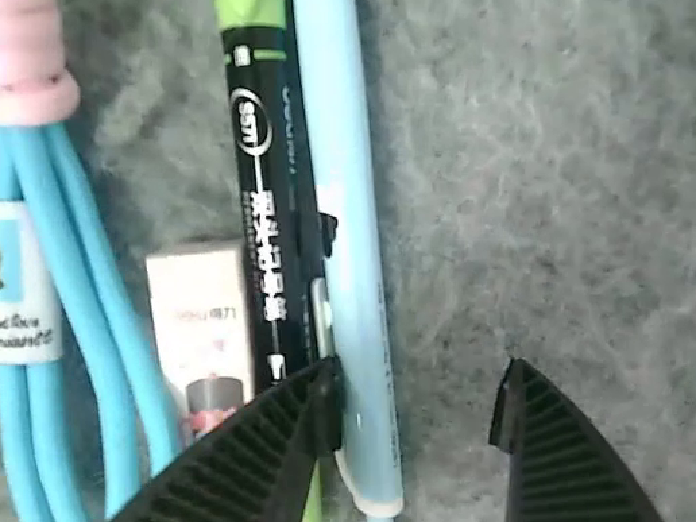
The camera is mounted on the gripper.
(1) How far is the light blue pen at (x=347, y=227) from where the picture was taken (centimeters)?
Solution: 11.0 cm.
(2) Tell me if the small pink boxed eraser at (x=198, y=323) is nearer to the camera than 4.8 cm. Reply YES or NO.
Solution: NO.
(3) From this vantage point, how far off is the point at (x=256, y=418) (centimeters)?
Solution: 10.5 cm.
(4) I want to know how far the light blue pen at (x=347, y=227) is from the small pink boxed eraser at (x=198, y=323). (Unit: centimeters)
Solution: 3.1 cm.
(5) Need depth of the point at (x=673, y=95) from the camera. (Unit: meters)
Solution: 0.117 m.
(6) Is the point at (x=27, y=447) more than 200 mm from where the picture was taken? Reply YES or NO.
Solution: NO.
